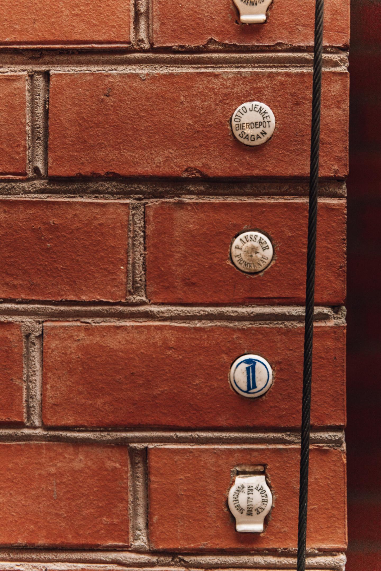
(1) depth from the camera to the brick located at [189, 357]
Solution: 51.8 cm
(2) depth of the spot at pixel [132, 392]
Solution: 51.9 cm
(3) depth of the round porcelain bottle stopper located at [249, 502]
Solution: 51.3 cm
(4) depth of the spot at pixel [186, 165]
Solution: 51.6 cm
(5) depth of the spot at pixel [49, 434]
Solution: 52.6 cm
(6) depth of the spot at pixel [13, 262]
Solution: 52.4 cm
